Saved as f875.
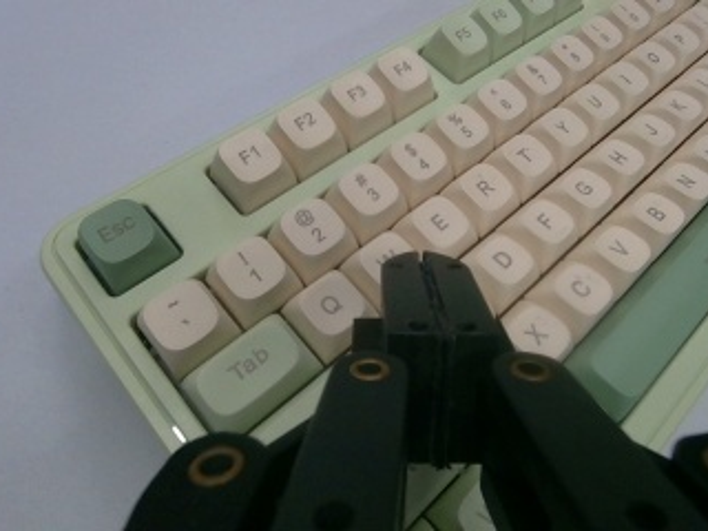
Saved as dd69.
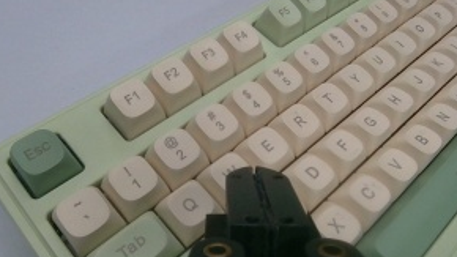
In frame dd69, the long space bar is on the right.
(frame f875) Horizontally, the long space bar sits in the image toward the right.
